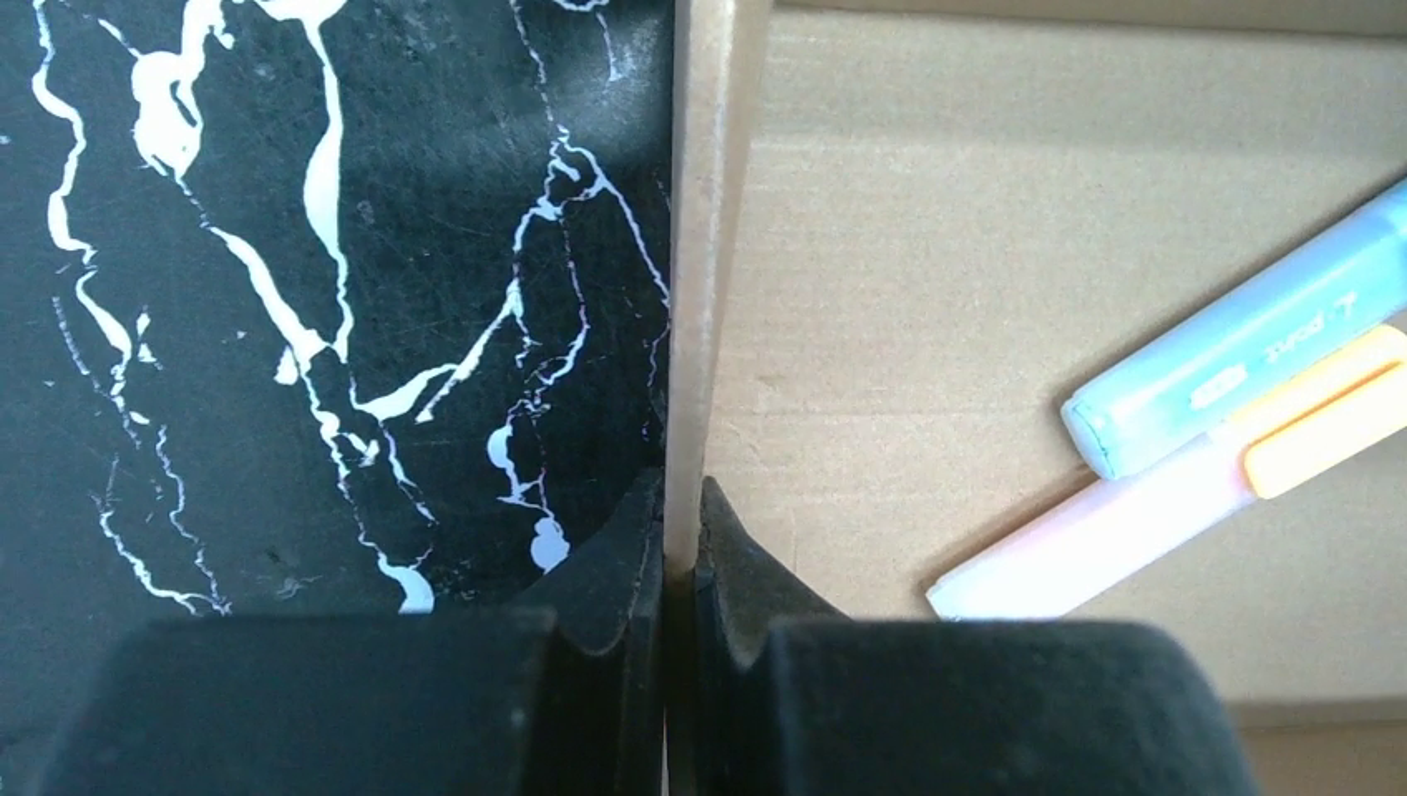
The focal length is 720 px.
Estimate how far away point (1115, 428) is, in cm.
15.3
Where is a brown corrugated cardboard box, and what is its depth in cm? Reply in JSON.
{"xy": [1027, 178], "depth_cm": 14.4}
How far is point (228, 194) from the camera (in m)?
0.133
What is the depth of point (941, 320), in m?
0.153
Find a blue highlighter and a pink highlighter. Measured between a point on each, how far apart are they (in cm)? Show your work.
Blue highlighter: pixel (1331, 291), depth ≈ 14.7 cm
Pink highlighter: pixel (1331, 413), depth ≈ 15.4 cm
Gap across the image ≈ 2.6 cm
Depth gap = 15.4 - 14.7 = 0.7 cm
Distance = √(gap across the image² + depth gap²) = √(2.6² + 0.7²) = 2.7 cm
